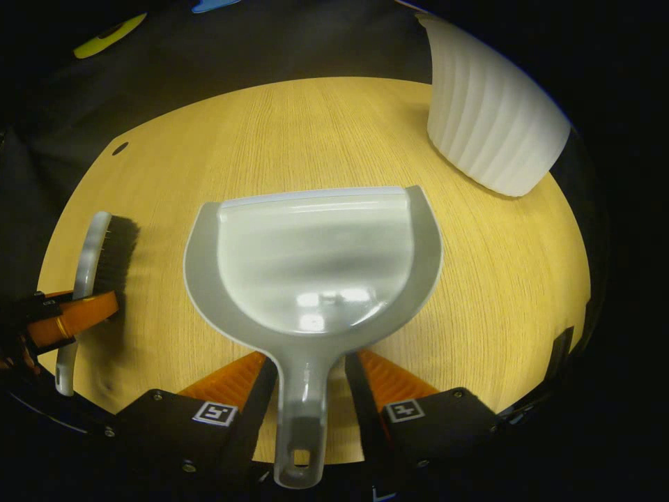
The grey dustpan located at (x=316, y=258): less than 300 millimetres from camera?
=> yes
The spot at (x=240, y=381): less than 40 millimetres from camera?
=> no
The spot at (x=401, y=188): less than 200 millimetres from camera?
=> yes
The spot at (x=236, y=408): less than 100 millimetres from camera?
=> yes
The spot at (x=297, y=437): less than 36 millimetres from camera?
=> no
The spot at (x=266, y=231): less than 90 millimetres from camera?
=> no
